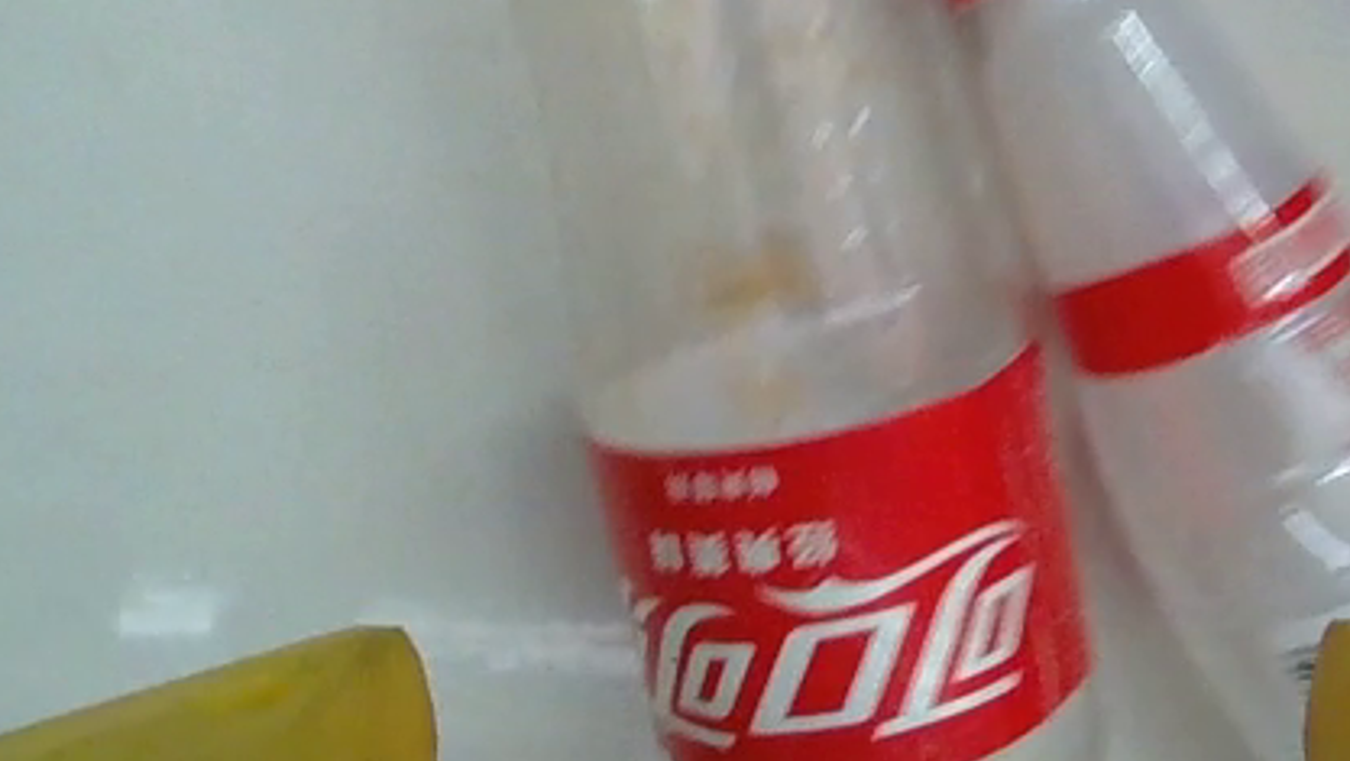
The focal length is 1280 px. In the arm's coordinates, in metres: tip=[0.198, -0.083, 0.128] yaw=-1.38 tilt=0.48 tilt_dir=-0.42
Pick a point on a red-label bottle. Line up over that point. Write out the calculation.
Red-label bottle: at (778, 412)
Spot straight below the gripper: (727, 490)
Offset right in the picture ~ 0.006 m
Offset up in the picture ~ 0.008 m
Picture right, in the arm's axes = (cos(yaw), sin(yaw)) = (cos(-1.38), sin(-1.38)) = (0.190, -0.982)
Picture up, in the arm's axes = (-sin(yaw), cos(yaw)) = (0.982, 0.190)
Move = offset right * picture right + offset up * picture up = 0.006 * (0.190, -0.982) + 0.008 * (0.982, 0.190) = (0.009, -0.004) m
Target = tip + move = (0.198, -0.083) + (0.009, -0.004) = (0.207, -0.087) m
Distance to move = sqrt(0.009**2 + (-0.004)**2) = 0.010 m
Already lined up (within 0.02 m)? 0.010 < 0.02, so yes
